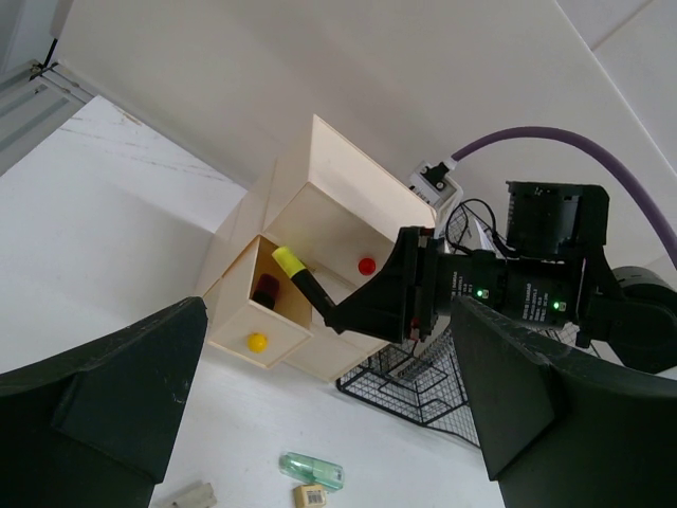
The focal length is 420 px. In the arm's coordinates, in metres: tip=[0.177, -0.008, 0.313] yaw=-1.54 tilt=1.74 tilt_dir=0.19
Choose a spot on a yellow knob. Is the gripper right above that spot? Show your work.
Yellow knob: at (257, 341)
Spot straight below the gripper: below the image
Gap right in the image ≈ 0.069 m
Gap up in the image ≈ 0.151 m
Image right, in the arm's axes = (cos(yaw), sin(yaw)) = (cos(-1.54), sin(-1.54)) = (0.031, -1.000)
Image up, in the arm's axes = (-sin(yaw), cos(yaw)) = (1.000, 0.031)
Move = gap right * image right + gap up * image up = 0.069 * (0.031, -1.000) + 0.151 * (1.000, 0.031) = (0.153, -0.064) m
New position = tip + move = (0.177, -0.008) + (0.153, -0.064) = (0.330, -0.072) m
Length of the move = sqrt(0.153^2 + (-0.064)^2) = 0.166 m
Lined up (within 0.02 m)? 0.166 >= 0.02, so no
